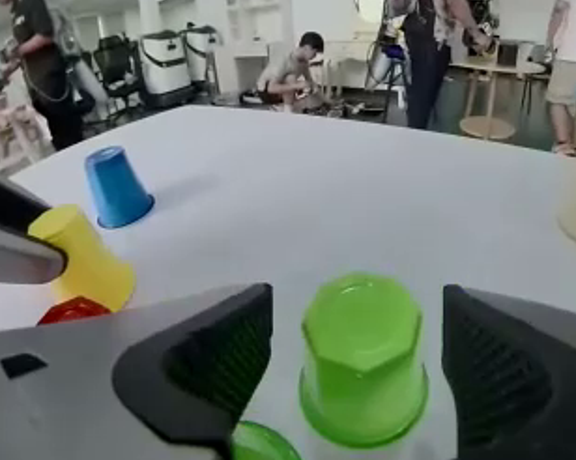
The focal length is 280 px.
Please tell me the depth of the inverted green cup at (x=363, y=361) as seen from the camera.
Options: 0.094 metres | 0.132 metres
0.094 metres
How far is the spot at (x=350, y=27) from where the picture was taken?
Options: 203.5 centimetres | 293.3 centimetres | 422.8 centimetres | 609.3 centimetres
293.3 centimetres
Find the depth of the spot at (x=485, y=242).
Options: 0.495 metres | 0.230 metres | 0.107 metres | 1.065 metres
0.230 metres
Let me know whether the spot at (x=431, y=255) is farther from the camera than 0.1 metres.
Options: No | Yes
Yes
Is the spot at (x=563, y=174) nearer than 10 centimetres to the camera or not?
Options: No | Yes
No
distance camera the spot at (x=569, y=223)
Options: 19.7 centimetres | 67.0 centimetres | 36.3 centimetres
19.7 centimetres
